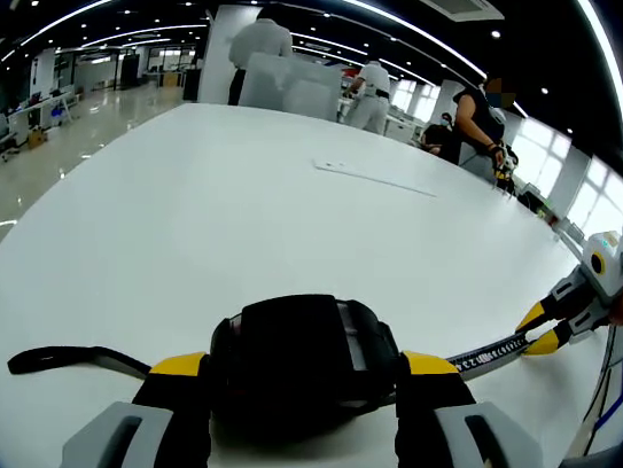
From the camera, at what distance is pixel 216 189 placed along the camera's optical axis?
0.969ft

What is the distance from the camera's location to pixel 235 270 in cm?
19.8

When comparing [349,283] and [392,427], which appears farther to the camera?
[349,283]

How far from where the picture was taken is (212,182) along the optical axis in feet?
1.010

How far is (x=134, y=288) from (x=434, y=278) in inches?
12.07

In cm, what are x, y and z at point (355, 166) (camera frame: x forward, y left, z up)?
(51.7, -9.6, 14.9)

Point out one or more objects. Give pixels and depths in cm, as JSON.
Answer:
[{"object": "white power strip", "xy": [372, 176], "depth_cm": 49.7}, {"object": "black tape measure case", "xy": [301, 361], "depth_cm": 6.8}]

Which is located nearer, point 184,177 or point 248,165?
point 184,177

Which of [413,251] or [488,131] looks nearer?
[413,251]

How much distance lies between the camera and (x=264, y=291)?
0.188m

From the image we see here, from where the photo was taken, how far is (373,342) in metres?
0.078

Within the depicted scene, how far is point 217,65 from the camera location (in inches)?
123.02

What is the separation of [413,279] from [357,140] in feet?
2.136

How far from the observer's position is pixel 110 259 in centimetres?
16.2

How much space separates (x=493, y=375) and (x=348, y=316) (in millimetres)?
209

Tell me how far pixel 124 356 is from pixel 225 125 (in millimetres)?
607

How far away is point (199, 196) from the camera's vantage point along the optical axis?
273 mm

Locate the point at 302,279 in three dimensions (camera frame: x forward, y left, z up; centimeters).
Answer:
(20.9, 0.8, -4.0)
